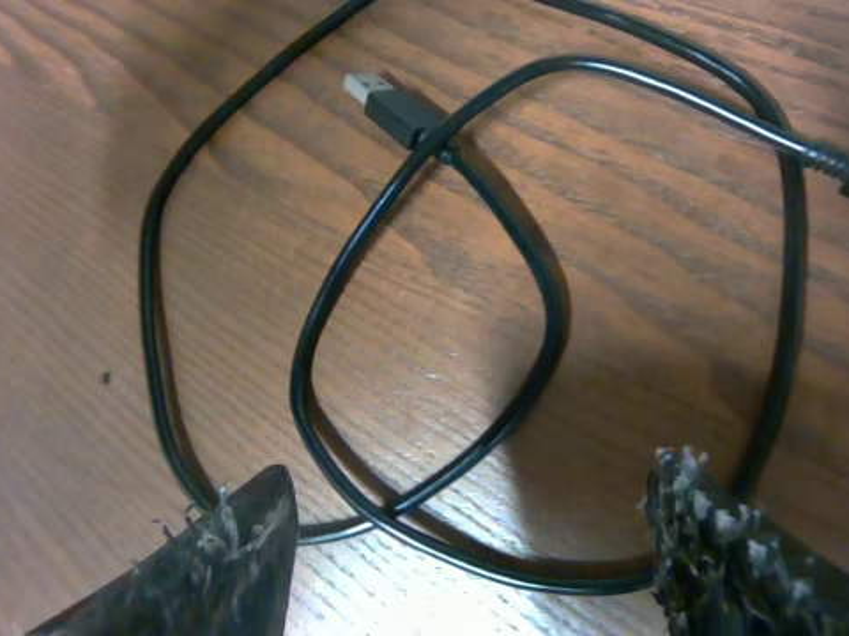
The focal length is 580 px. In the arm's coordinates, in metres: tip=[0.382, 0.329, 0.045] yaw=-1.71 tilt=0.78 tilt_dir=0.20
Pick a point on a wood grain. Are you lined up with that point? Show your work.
Wood grain: pixel (57, 89)
Going straight down, the gripper lands at: (521, 515)
Offset right in the image: about -0.186 m
Offset up in the image: about 0.162 m
Image right, in the arm's axes = (cos(yaw), sin(yaw)) = (cos(-1.71), sin(-1.71)) = (-0.139, -0.990)
Image up, in the arm's axes = (-sin(yaw), cos(yaw)) = (0.990, -0.139)
Move = offset right * image right + offset up * image up = -0.186 * (-0.139, -0.990) + 0.162 * (0.990, -0.139) = (0.186, 0.162) m
Goal = tip + move = (0.382, 0.329) + (0.186, 0.162) = (0.568, 0.491) m
Length of the move = sqrt(0.186^2 + 0.162^2) = 0.247 m
Lined up (within 0.02 m)? 0.247 >= 0.02, so no
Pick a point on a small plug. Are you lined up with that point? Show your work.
Small plug: pixel (398, 108)
Going straight down, the gripper lands at: (521, 515)
Offset right in the image: about -0.029 m
Offset up in the image: about 0.111 m
Image right, in the arm's axes = (cos(yaw), sin(yaw)) = (cos(-1.71), sin(-1.71)) = (-0.139, -0.990)
Image up, in the arm's axes = (-sin(yaw), cos(yaw)) = (0.990, -0.139)
Move = offset right * image right + offset up * image up = -0.029 * (-0.139, -0.990) + 0.111 * (0.990, -0.139) = (0.114, 0.013) m
Goal = tip + move = (0.382, 0.329) + (0.114, 0.013) = (0.496, 0.342) m
Length of the move = sqrt(0.114^2 + 0.013^2) = 0.115 m
Lined up (within 0.02 m)? 0.115 >= 0.02, so no
